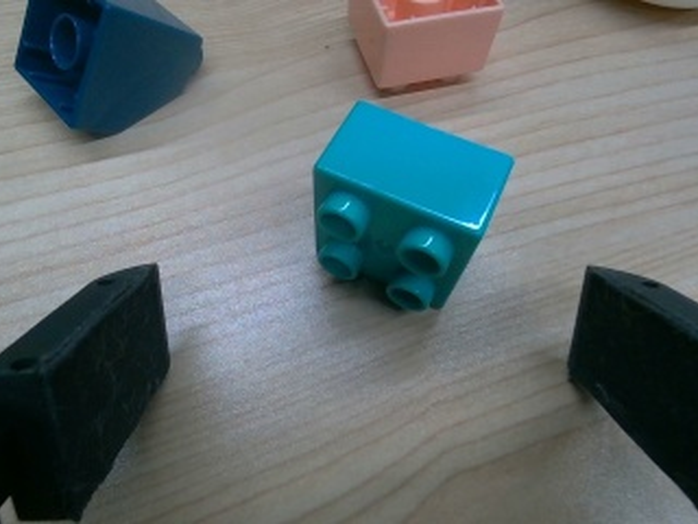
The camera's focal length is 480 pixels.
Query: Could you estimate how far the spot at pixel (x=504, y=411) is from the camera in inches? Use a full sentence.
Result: The camera is separated from the spot at pixel (x=504, y=411) by 3.8 inches.
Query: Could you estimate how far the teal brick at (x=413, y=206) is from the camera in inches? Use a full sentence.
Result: The camera is separated from the teal brick at (x=413, y=206) by 3.2 inches.
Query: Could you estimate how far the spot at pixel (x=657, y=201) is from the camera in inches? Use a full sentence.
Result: The camera is separated from the spot at pixel (x=657, y=201) by 4.9 inches.
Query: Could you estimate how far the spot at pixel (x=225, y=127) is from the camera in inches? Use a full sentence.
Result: The camera is separated from the spot at pixel (x=225, y=127) by 5.1 inches.
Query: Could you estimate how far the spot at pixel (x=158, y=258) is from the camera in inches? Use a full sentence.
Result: The camera is separated from the spot at pixel (x=158, y=258) by 4.3 inches.
